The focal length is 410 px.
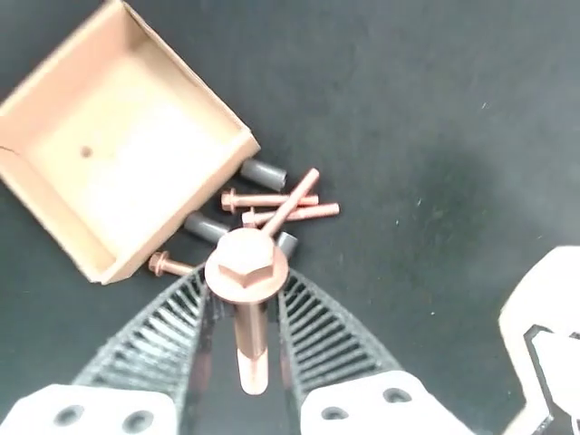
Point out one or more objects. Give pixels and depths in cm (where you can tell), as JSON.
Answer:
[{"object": "copper bolt", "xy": [246, 271]}, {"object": "cardboard box", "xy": [53, 208], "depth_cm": 33.1}]

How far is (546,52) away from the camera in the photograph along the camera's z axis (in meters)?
0.325

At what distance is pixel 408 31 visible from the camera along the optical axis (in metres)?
0.338

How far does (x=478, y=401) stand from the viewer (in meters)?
0.298

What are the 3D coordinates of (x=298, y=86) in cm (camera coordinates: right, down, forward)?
(1.4, -10.3, 34.0)

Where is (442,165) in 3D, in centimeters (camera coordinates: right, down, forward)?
(12.5, -3.6, 32.2)

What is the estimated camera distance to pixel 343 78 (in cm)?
33.8

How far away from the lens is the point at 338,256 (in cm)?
31.9

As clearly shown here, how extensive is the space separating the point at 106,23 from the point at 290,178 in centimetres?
19.2

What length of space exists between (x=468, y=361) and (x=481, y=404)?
0.031 metres

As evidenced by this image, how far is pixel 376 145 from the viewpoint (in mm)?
328

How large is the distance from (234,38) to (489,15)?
20.9cm

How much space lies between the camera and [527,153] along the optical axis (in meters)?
0.317

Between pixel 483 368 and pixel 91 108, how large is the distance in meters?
0.378

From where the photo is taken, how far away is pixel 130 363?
0.086 metres
